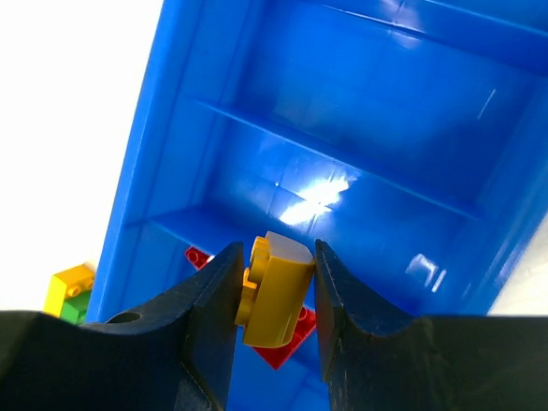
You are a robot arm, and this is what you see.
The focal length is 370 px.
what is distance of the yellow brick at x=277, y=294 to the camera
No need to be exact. About 12 centimetres
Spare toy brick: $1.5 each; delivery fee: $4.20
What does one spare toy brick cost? $1.5 each
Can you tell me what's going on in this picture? A black gripper is holding a yellow toy brick over a blue bin split into compartments, with red pieces below it and a couple more bricks on the white surface outside.
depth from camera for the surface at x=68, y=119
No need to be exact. About 33 centimetres
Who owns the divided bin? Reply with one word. Unknown
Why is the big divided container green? It's blue, not green.
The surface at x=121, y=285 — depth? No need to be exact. About 24 centimetres
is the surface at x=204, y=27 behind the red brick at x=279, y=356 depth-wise No
